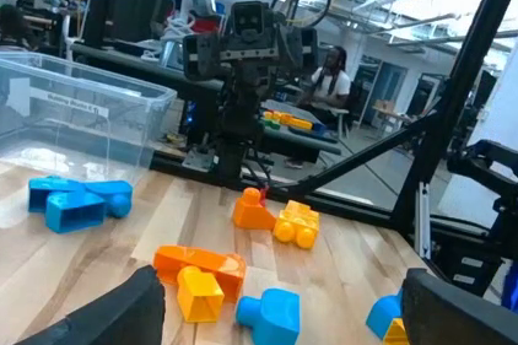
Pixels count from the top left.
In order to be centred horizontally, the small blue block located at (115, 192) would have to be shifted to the right.
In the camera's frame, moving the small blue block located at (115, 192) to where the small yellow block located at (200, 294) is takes 12.9 centimeters right, 10.2 centimeters down and 15.4 centimeters back.
